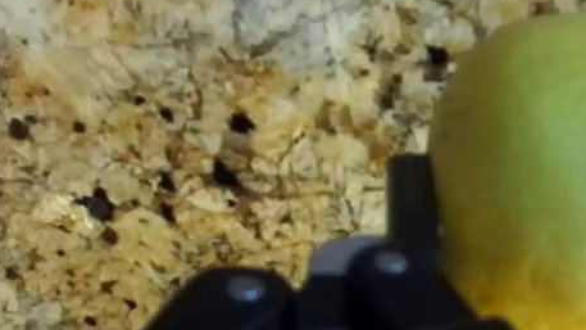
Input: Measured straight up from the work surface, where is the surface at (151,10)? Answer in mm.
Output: Measured up from the work surface, the surface at (151,10) is at 0 millimetres.
